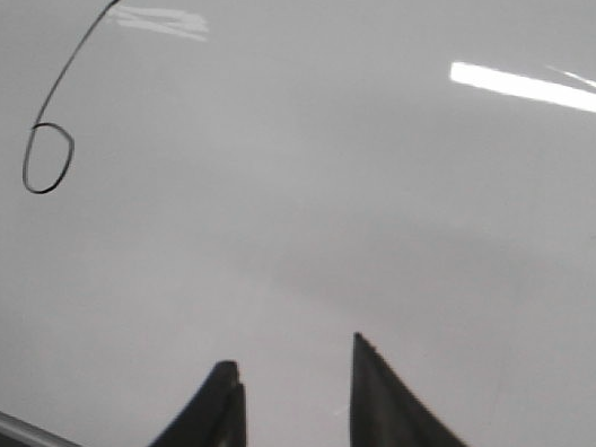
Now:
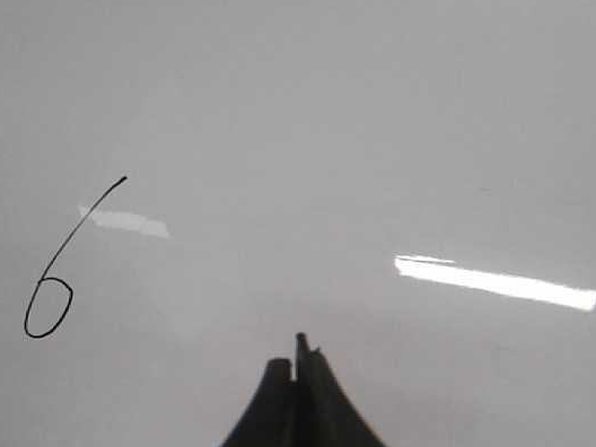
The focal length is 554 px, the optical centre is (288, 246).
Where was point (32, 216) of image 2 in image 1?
[13, 43]
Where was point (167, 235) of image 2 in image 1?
[178, 74]
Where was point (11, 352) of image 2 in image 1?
[14, 208]
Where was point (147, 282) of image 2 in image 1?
[157, 135]
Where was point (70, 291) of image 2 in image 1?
[70, 140]
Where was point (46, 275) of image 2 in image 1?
[42, 119]
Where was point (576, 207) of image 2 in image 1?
out of view
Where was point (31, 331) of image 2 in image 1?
[32, 186]
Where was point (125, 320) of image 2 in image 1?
[136, 179]
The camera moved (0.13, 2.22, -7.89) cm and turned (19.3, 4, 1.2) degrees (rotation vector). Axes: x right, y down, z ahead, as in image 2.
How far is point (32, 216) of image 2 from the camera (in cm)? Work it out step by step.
Match in image 1: (13, 43)
Lens distortion: small
Without the rotation = (13, 43) rotated by (-19.3, -4, -1.2) degrees = (-21, 240)
Disparity in x = -21 − 32 = -53 px
Pixels from centre = -21 − 288 = -309 px
Depth = (focal length × move right − pixels from centre × move ahead) / disparity = (554 × 0.13 − (-309) × (-7.89)) / (-53) = (72.02 − 2438.01) / (-53) = -2365.99 / (-53) = 44.6 cm
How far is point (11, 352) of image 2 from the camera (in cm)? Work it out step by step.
Match in image 1: (14, 208)
Lens distortion: small
Without the rotation = (14, 208) rotated by (-19.3, -4, -1.2) degrees = (-46, 407)
Disparity in x = -46 − 11 = -57 px
Pixels from centre = -46 − 288 = -334 px
Depth = (focal length × move right − pixels from centre × move ahead) / disparity = (554 × 0.13 − (-334) × (-7.89)) / (-57) = (72.02 − 2635.26) / (-57) = -2563.24 / (-57) = 45.0 cm
